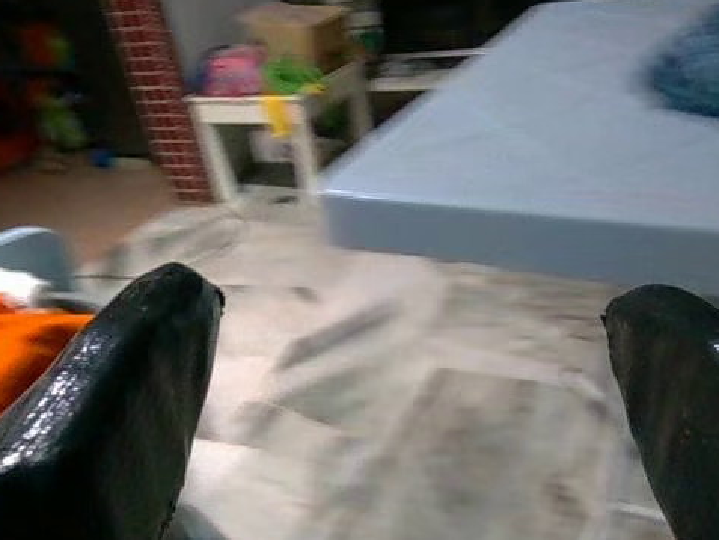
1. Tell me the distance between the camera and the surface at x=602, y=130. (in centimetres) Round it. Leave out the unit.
45
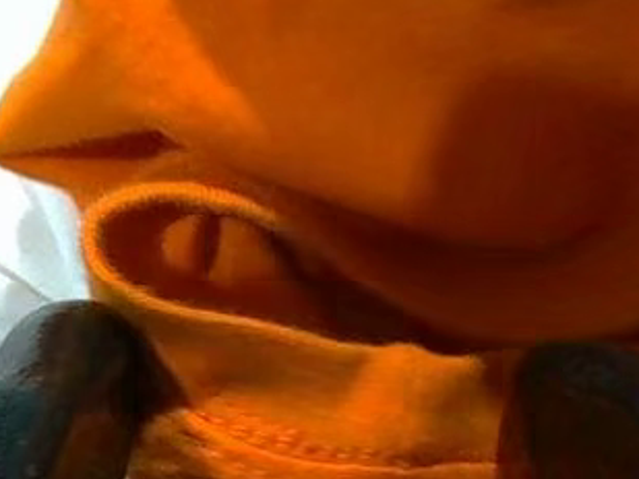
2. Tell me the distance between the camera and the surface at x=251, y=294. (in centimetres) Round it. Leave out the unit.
10
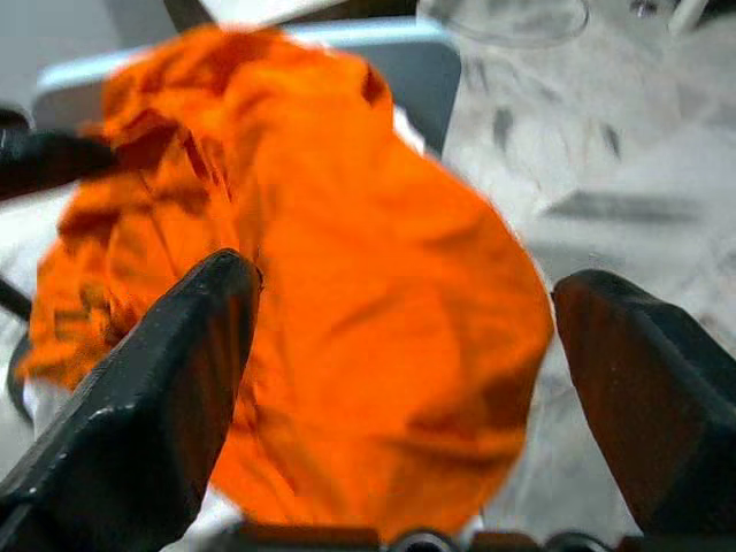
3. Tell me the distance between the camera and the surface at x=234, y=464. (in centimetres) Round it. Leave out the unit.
26
